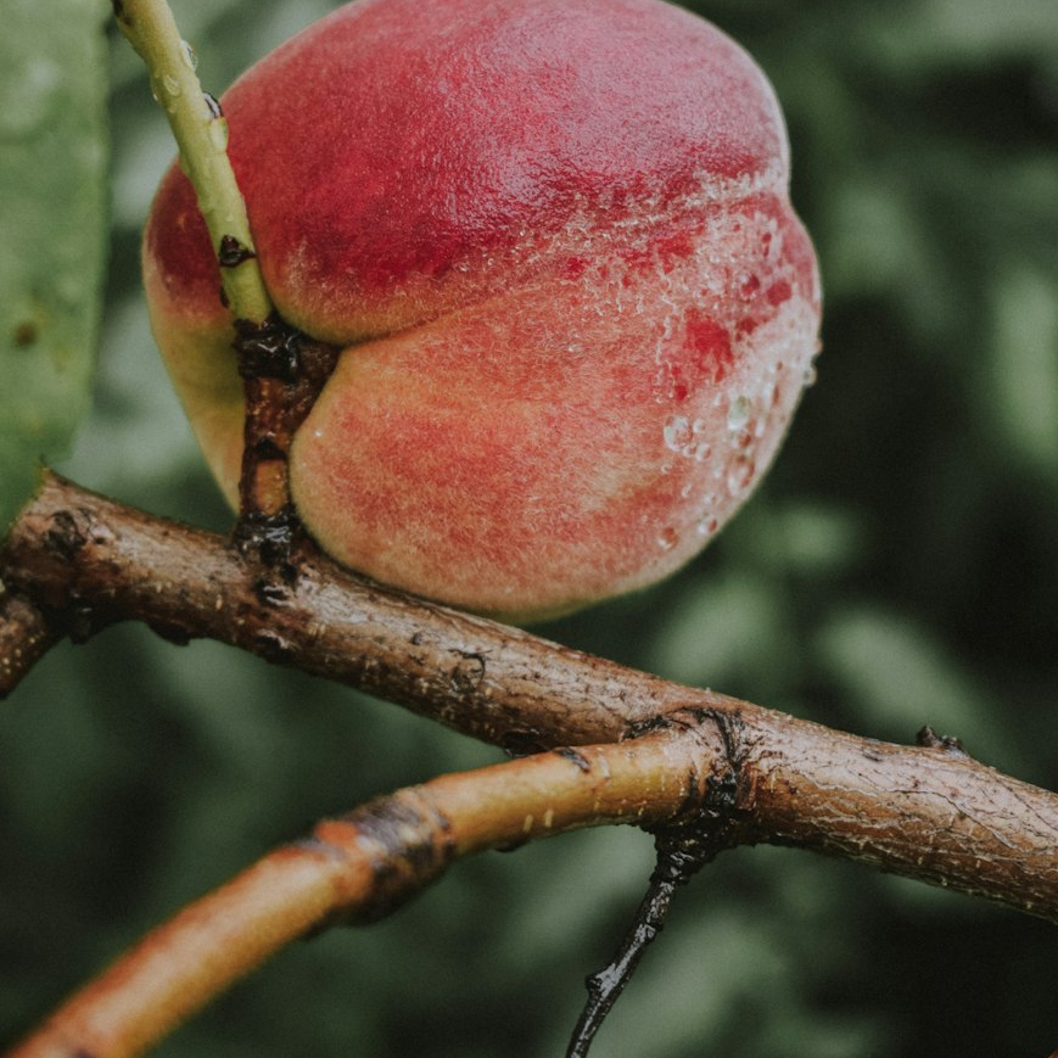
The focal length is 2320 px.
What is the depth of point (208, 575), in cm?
21.7
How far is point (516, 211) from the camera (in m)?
0.226
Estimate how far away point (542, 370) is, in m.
0.229
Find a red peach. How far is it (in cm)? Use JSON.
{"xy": [507, 286], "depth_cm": 22.8}
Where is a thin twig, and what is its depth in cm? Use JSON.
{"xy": [194, 132], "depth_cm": 20.3}
